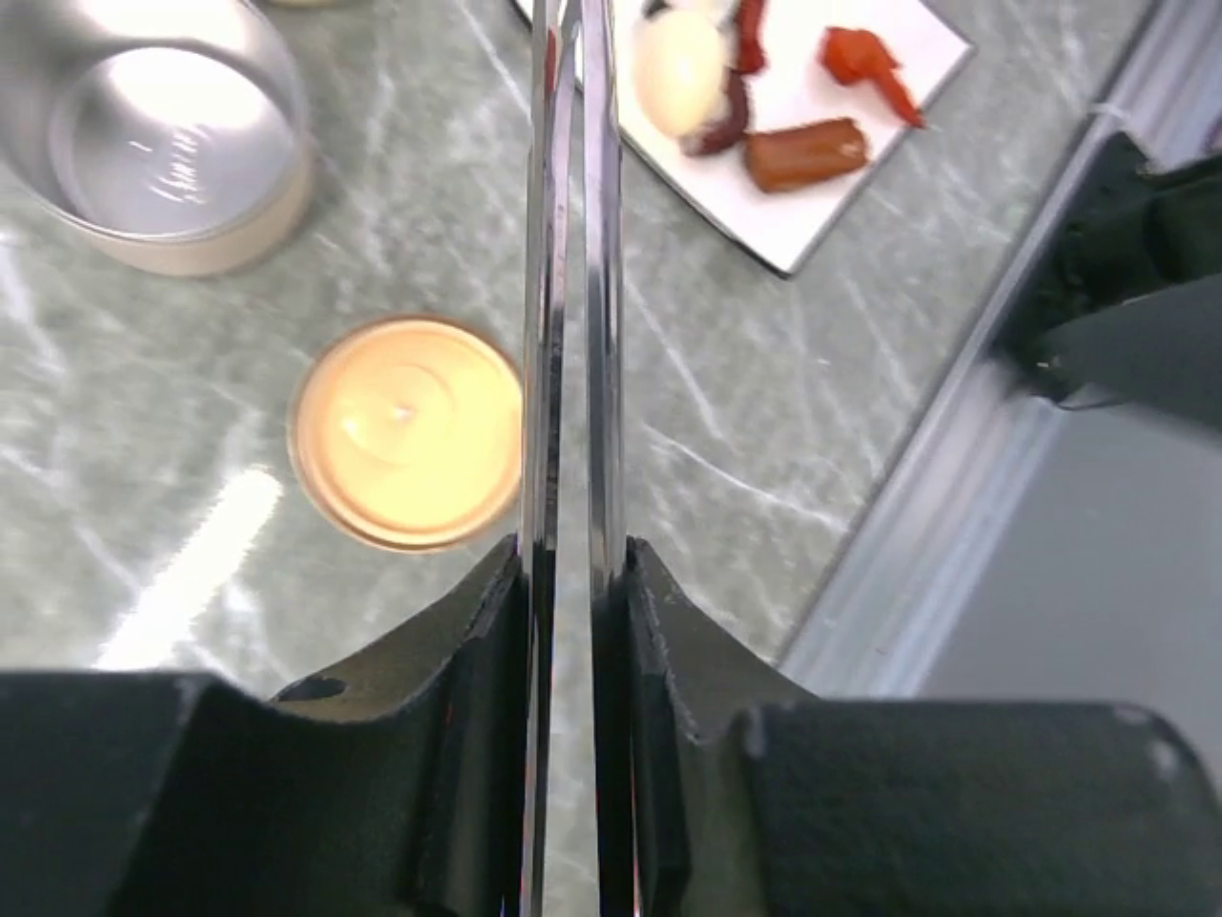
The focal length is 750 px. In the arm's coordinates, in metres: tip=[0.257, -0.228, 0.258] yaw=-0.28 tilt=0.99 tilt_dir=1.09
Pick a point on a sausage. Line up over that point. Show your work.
Sausage: pixel (787, 161)
Going straight down, the gripper lands at: (457, 532)
Offset right in the image ≈ 0.174 m
Offset up in the image ≈ 0.210 m
Image right, in the arm's axes = (cos(yaw), sin(yaw)) = (cos(-0.28), sin(-0.28)) = (0.961, -0.276)
Image up, in the arm's axes = (-sin(yaw), cos(yaw)) = (0.276, 0.961)
Move = offset right × image right + offset up × image up = 0.174 × (0.961, -0.276) + 0.210 × (0.276, 0.961) = (0.225, 0.154) m
Target = tip + move = (0.257, -0.228) + (0.225, 0.154) = (0.482, -0.074) m
Distance to move = √(0.225² + 0.154²) = 0.273 m
Lined up before the move (within 0.02 m)? 0.273 ≥ 0.02, so no
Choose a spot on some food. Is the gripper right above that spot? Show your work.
Food: pixel (680, 48)
Going straight down, the gripper lands at: (457, 532)
Offset right in the image ≈ 0.099 m
Offset up in the image ≈ 0.246 m
Image right, in the arm's axes = (cos(yaw), sin(yaw)) = (cos(-0.28), sin(-0.28)) = (0.961, -0.276)
Image up, in the arm's axes = (-sin(yaw), cos(yaw)) = (0.276, 0.961)
Move = offset right × image right + offset up × image up = 0.099 × (0.961, -0.276) + 0.246 × (0.276, 0.961) = (0.163, 0.209) m
Target = tip + move = (0.257, -0.228) + (0.163, 0.209) = (0.420, -0.019) m
Distance to move = √(0.163² + 0.209²) = 0.265 m
Lined up (within 0.02 m)? 0.265 ≥ 0.02, so no
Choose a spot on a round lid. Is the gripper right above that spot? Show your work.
Round lid: pixel (405, 434)
Going straight down, the gripper lands at: (457, 532)
Offset right in the image ≈ -0.028 m
Offset up in the image ≈ 0.046 m
Image right, in the arm's axes = (cos(yaw), sin(yaw)) = (cos(-0.28), sin(-0.28)) = (0.961, -0.276)
Image up, in the arm's axes = (-sin(yaw), cos(yaw)) = (0.276, 0.961)
Move = offset right × image right + offset up × image up = -0.028 × (0.961, -0.276) + 0.046 × (0.276, 0.961) = (-0.014, 0.052) m
Target = tip + move = (0.257, -0.228) + (-0.014, 0.052) = (0.243, -0.176) m
Distance to move = √((-0.014)² + 0.052²) = 0.054 m
Lined up (within 0.02 m)? 0.054 ≥ 0.02, so no
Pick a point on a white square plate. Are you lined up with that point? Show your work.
White square plate: pixel (778, 228)
Going straight down, the gripper lands at: (457, 532)
Offset right in the image ≈ 0.170 m
Offset up in the image ≈ 0.173 m
Image right, in the arm's axes = (cos(yaw), sin(yaw)) = (cos(-0.28), sin(-0.28)) = (0.961, -0.276)
Image up, in the arm's axes = (-sin(yaw), cos(yaw)) = (0.276, 0.961)
Move = offset right × image right + offset up × image up = 0.170 × (0.961, -0.276) + 0.173 × (0.276, 0.961) = (0.211, 0.119) m
Target = tip + move = (0.257, -0.228) + (0.211, 0.119) = (0.468, -0.109) m
Distance to move = √(0.211² + 0.119²) = 0.242 m
Lined up (within 0.02 m)? 0.242 ≥ 0.02, so no
